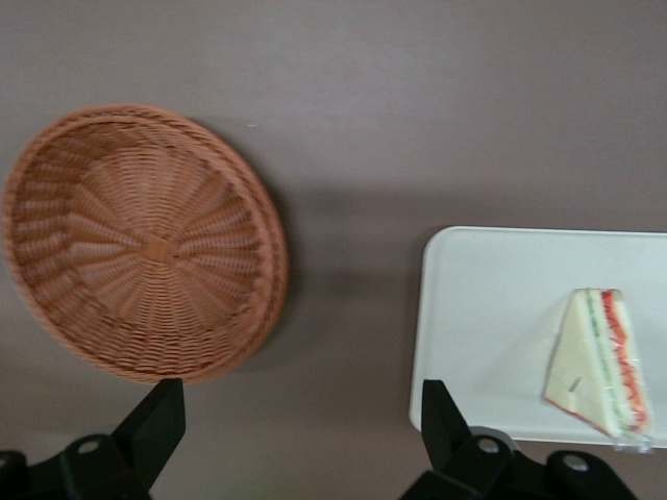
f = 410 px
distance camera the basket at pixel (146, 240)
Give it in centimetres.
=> Approx. 43.7 cm
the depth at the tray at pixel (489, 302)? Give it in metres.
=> Approx. 0.448 m
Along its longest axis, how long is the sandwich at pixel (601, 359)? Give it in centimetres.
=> Approx. 14.5 cm
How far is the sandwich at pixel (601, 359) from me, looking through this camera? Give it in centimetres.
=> Approx. 39.9 cm
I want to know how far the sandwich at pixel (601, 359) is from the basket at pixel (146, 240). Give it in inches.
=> Approx. 19.2 in
